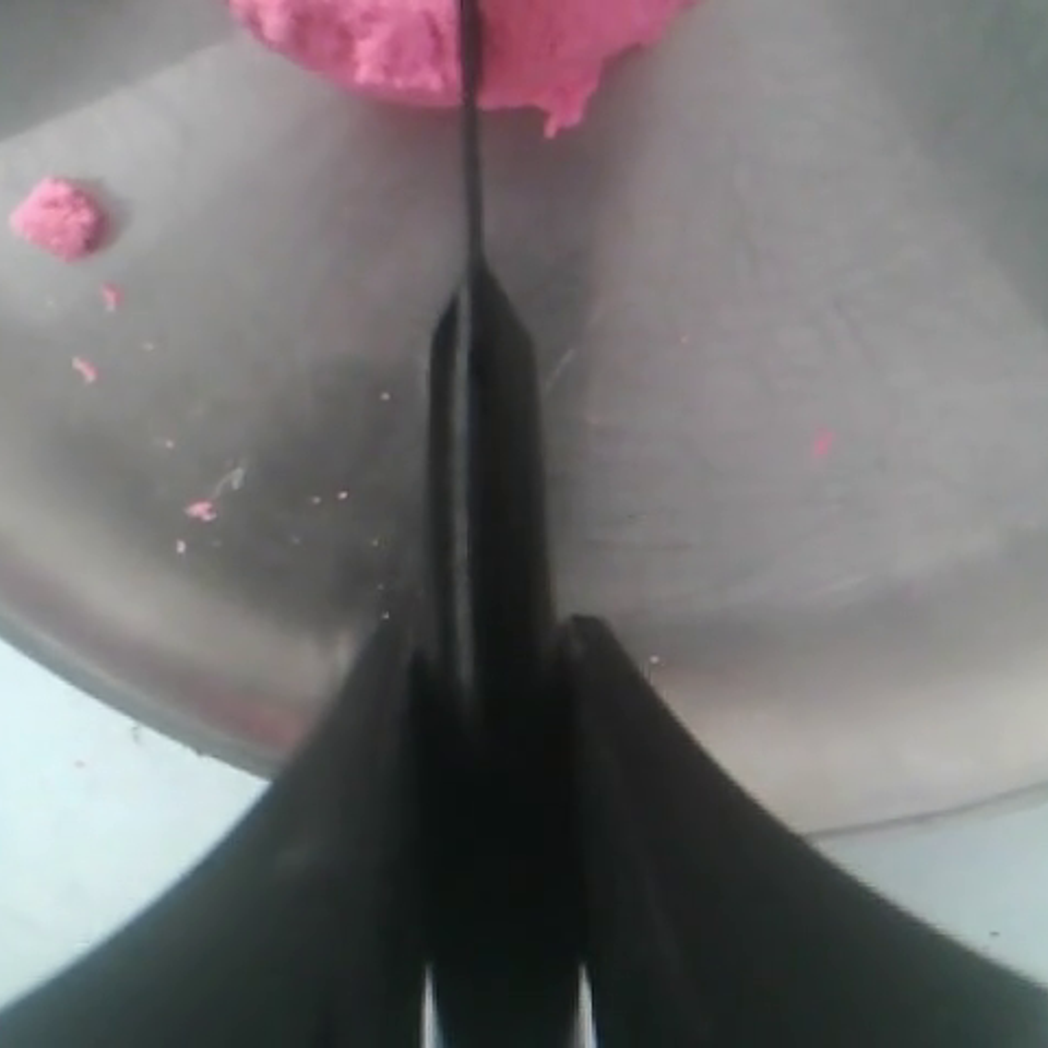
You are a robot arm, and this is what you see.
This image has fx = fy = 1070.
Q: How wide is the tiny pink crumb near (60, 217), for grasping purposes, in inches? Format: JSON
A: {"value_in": 0.4}
